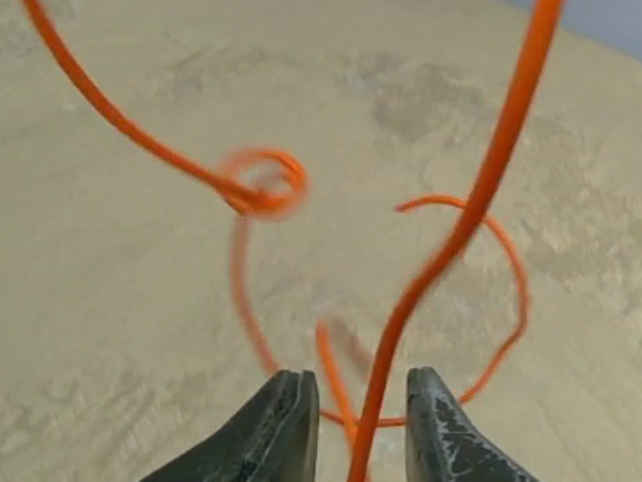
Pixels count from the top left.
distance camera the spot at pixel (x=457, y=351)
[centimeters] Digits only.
35.5

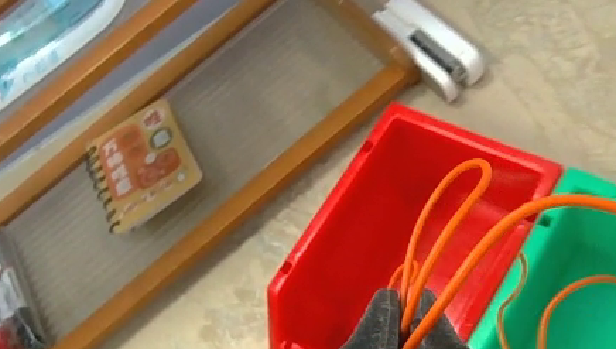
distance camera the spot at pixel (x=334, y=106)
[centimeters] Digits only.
51.1

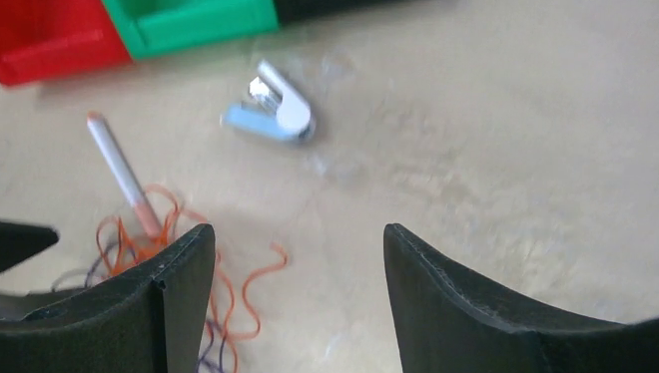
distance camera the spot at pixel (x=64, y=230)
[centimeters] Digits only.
35.3

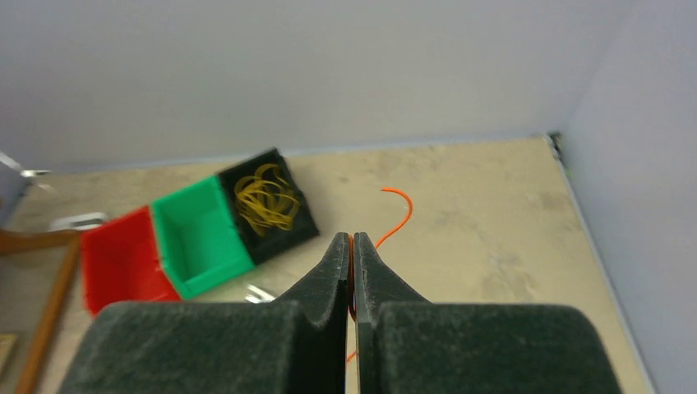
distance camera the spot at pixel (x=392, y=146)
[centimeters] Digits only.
72.8

